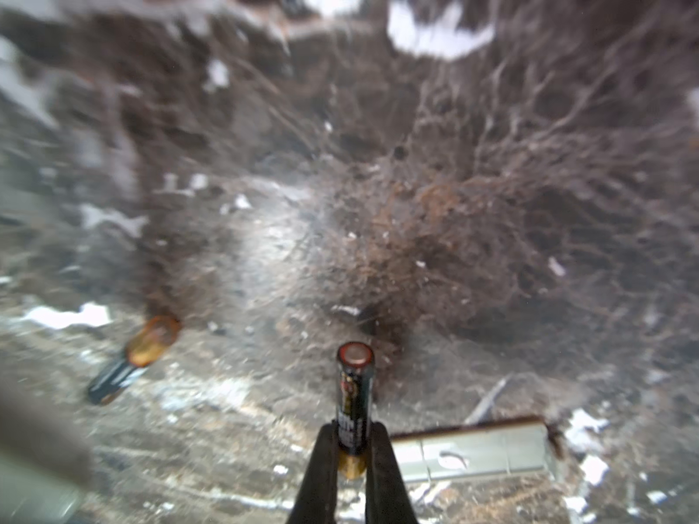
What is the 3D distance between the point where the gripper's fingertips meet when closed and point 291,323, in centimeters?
3.9

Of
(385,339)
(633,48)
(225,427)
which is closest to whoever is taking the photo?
(633,48)

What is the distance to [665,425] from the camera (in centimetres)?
9.5

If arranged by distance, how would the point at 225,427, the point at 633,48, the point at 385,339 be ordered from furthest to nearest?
the point at 225,427
the point at 385,339
the point at 633,48

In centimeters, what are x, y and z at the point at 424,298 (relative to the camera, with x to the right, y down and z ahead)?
(2.2, 1.0, 8.5)

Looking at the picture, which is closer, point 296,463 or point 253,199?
point 253,199

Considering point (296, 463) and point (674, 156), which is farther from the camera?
point (296, 463)

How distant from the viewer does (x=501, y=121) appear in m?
0.066

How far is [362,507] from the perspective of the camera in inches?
5.05

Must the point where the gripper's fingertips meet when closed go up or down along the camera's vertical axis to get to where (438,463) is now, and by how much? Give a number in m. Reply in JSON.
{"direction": "down", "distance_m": 0.018}

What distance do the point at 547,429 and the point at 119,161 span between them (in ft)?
0.505

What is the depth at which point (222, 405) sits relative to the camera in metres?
0.110

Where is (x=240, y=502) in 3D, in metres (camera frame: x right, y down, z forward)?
(-0.052, 0.107, 0.135)

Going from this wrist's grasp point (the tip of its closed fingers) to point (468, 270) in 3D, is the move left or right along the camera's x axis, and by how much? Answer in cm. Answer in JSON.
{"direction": "right", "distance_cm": 3.4}

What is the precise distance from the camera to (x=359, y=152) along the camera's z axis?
7.2cm

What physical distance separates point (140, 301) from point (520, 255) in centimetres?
11.5

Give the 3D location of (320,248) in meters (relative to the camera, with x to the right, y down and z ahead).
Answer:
(-0.008, -0.003, 0.082)

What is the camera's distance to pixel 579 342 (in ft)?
0.282

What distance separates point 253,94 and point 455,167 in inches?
1.96

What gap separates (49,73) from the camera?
0.234 ft

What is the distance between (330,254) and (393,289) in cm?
2.0

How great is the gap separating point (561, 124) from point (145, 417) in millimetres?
165

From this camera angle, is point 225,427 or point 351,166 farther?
point 225,427

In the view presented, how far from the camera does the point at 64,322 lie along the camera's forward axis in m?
0.102

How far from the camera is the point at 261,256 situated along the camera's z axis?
0.085m

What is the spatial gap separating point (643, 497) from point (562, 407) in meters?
0.058

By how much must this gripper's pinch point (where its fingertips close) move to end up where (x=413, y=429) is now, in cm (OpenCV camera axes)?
(2.5, 0.4, 1.4)
